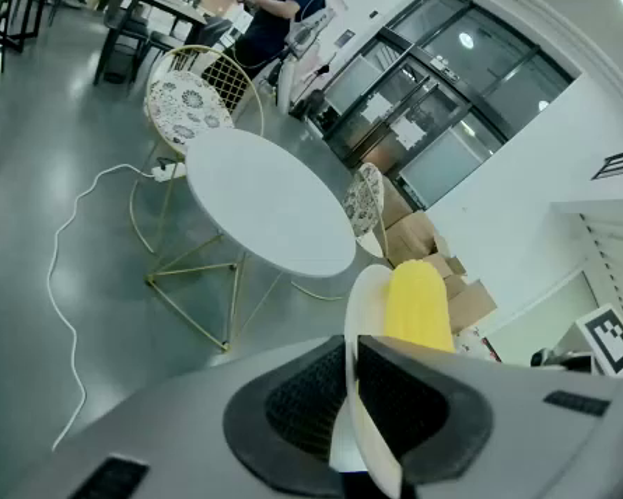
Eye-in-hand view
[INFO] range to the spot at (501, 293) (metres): 2.55
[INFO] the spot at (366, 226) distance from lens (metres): 0.99
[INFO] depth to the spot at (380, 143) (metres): 3.45
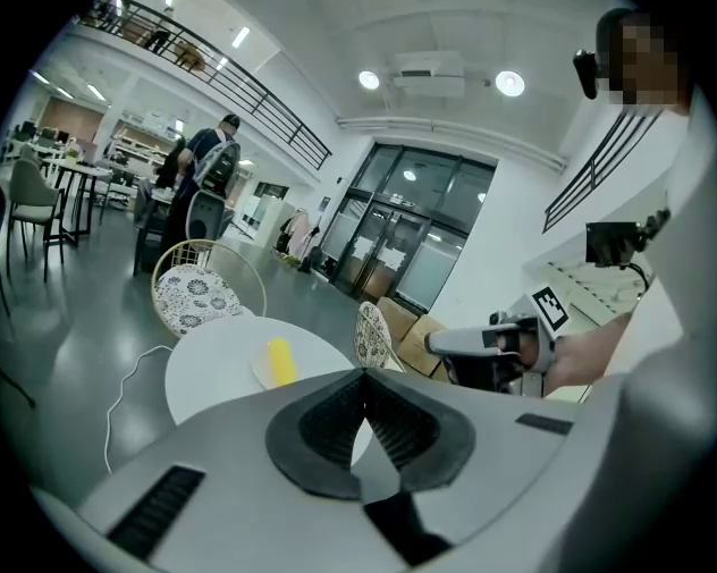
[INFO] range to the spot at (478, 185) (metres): 3.13
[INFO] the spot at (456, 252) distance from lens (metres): 3.30
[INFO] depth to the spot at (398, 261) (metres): 3.78
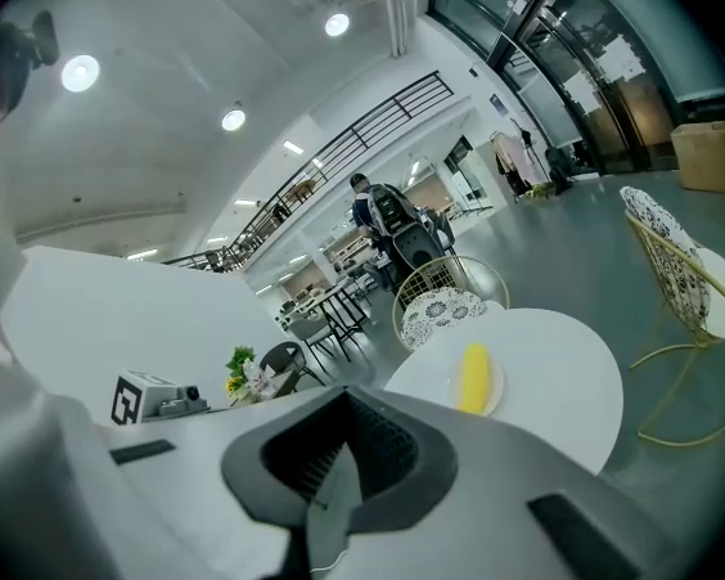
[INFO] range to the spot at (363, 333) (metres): 2.87
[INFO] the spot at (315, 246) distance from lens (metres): 4.84
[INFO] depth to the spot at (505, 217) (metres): 3.24
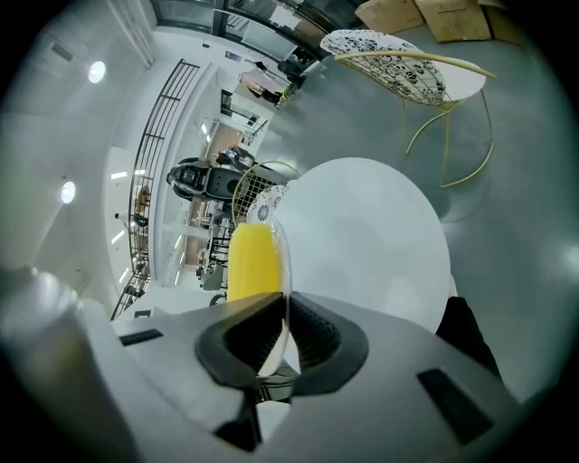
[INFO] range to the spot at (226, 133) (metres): 5.18
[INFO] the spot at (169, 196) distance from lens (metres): 3.32
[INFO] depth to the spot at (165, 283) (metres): 3.82
